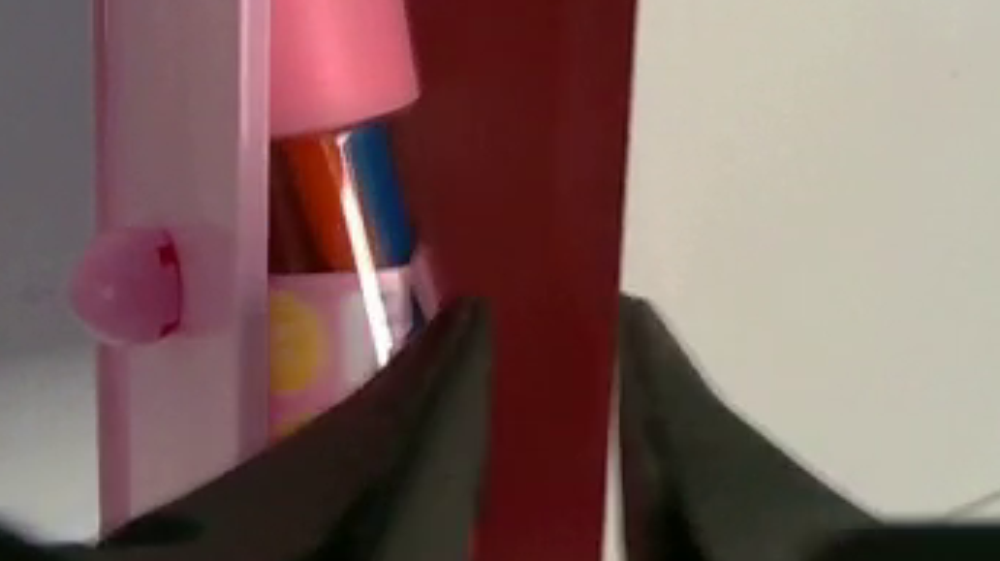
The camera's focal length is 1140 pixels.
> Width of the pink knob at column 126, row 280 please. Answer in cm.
Roughly 1.7 centimetres.
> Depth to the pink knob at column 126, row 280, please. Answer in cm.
I'd estimate 17.6 centimetres.
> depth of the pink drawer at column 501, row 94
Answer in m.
Looks like 0.215 metres.
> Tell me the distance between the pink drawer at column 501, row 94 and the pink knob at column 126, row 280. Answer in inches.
The distance is about 2.9 inches.
